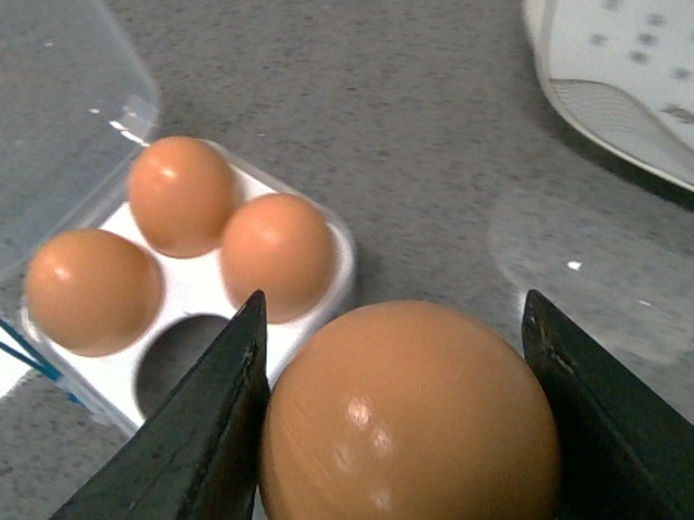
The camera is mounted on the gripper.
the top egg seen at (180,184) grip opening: 4.0 cm
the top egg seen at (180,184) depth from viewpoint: 21.5 cm
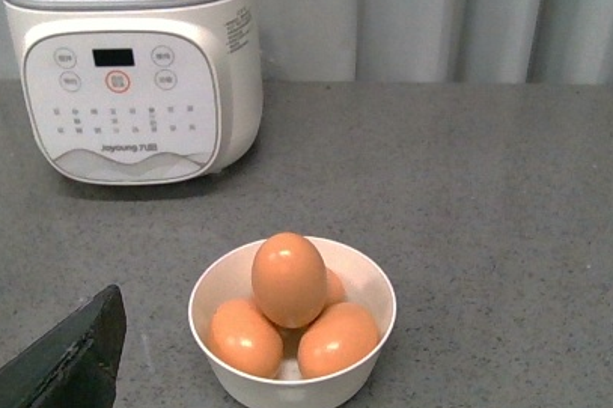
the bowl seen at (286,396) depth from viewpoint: 30.8 cm
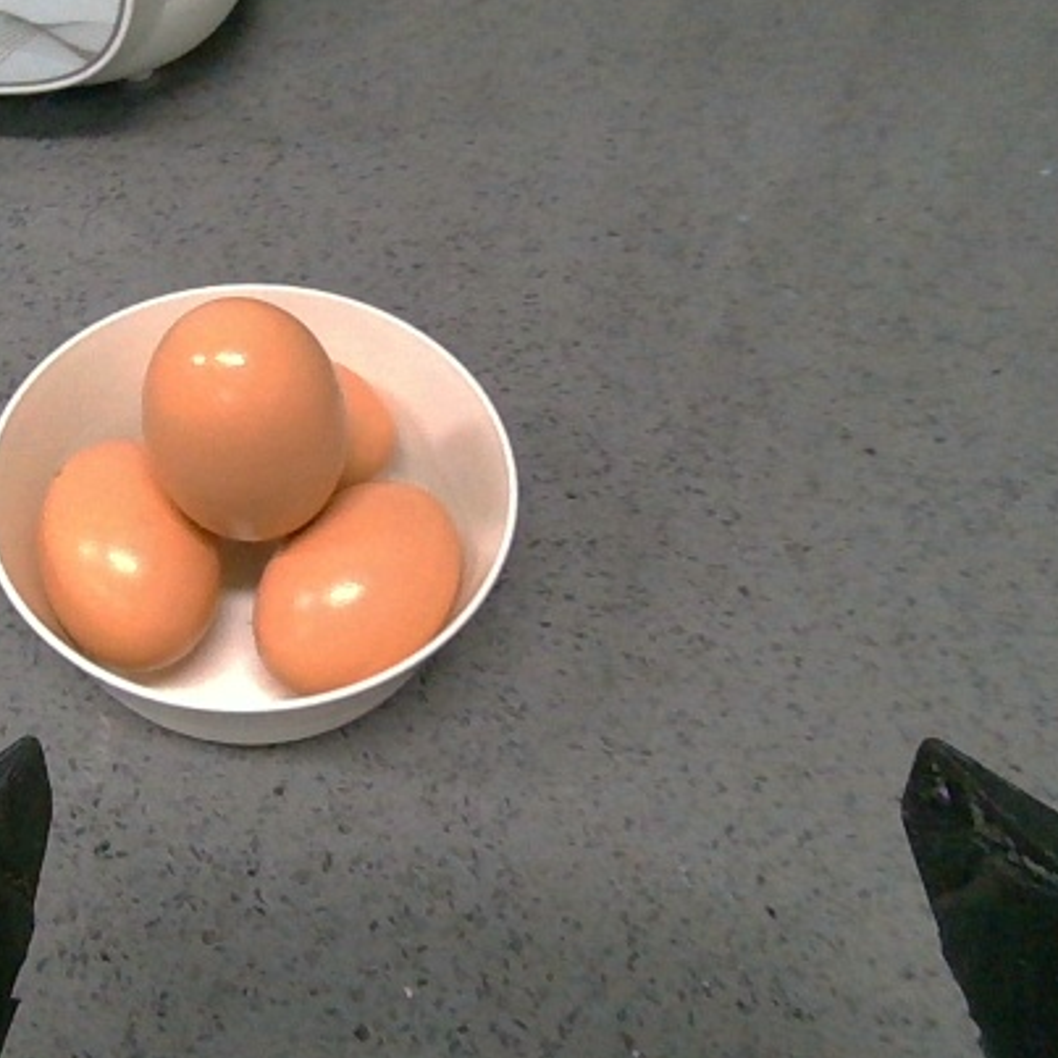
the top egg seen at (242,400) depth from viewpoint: 20.4 cm
